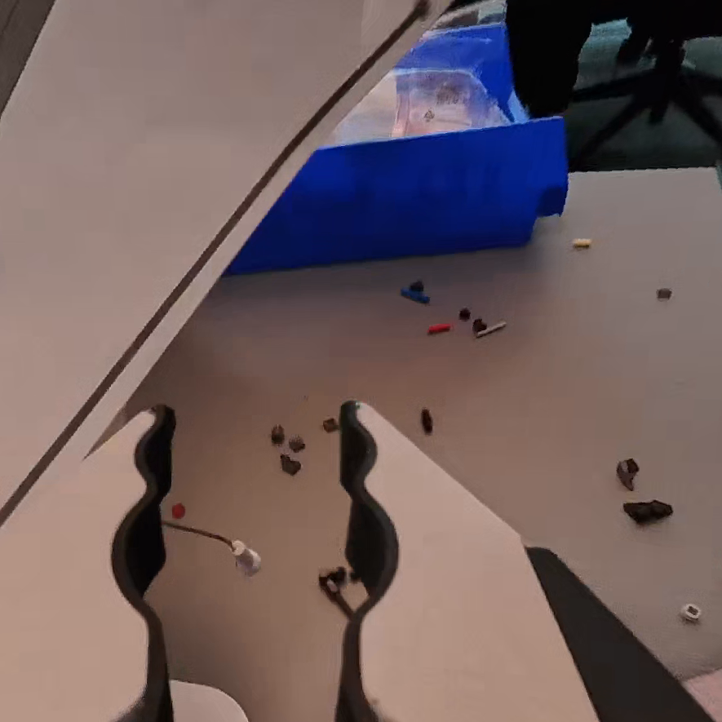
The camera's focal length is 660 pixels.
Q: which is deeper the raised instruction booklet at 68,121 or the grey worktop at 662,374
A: The grey worktop
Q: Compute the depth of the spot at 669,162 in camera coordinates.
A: 219.8 centimetres
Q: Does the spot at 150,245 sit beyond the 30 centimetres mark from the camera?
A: No
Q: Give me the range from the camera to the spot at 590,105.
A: 255.1 centimetres
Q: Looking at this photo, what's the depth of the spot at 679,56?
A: 220.8 centimetres
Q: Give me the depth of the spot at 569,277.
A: 55.2 centimetres
